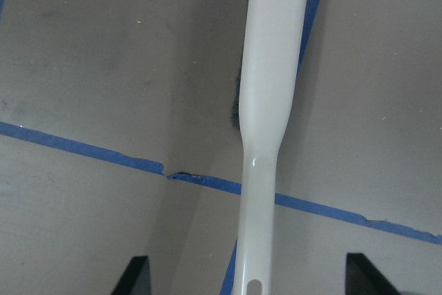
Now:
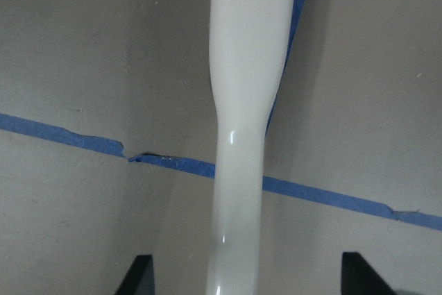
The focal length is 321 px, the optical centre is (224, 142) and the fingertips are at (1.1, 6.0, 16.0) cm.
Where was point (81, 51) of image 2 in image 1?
[137, 95]
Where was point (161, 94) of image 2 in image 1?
[194, 128]
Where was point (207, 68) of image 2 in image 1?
[230, 110]
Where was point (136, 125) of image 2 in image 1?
[174, 151]
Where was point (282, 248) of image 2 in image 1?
[282, 249]
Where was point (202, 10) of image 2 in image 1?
[228, 68]
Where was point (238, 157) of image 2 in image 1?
[258, 177]
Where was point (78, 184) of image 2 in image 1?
[125, 196]
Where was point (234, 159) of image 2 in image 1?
[255, 179]
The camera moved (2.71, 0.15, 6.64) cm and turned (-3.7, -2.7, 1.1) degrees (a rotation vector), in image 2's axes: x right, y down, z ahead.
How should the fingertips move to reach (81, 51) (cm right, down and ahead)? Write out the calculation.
In image 1: (137, 95)
Lens distortion: small
With the camera's turn undone = (137, 95) rotated by (3.7, 2.7, -1.1) degrees = (151, 76)
Parallax in x = 151 - 81 = 70 px
Pixels from centre = 151 - 224 = -73 px
Depth = (focal length * move right - pixels from centre * move ahead) / parallax = (321 * 2.71 - (-73) * 6.64) / 70 = (869.91 - (-484.72)) / 70 = 1354.63 / 70 = 19.4 cm
Right of the camera = (x - centre x) * depth / focal length = (81 - 224) * 19.4 / 321 = -8.6 cm
Down from the camera = (y - centre y) * depth / focal length = (51 - 142) * 19.4 / 321 = -5.5 cm
From the fingertips = (right, down, depth) - fingertips = (-8.6, -5.5, 19.4) - (1.1, 6.0, 16.0) = (-9.7, -11.5, 3.4) cm
Between the fingers? no
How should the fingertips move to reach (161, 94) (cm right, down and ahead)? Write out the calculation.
In image 1: (194, 128)
Lens distortion: small
With the camera's turn undone = (194, 128) rotated by (3.7, 2.7, -1.1) degrees = (209, 108)
Parallax in x = 209 - 161 = 48 px
Pixels from centre = 209 - 224 = -15 px
Depth = (focal length * move right - pixels from centre * move ahead) / parallax = (321 * 2.71 - (-15) * 6.64) / 48 = (869.91 - (-99.6)) / 48 = 969.51 / 48 = 20.2 cm
Right of the camera = (x - centre x) * depth / focal length = (161 - 224) * 20.2 / 321 = -4.0 cm
Down from the camera = (y - centre y) * depth / focal length = (94 - 142) * 20.2 / 321 = -3.0 cm
From the fingertips = (right, down, depth) - fingertips = (-4.0, -3.0, 20.2) - (1.1, 6.0, 16.0) = (-5.1, -9.0, 4.2) cm
Between the fingers? no
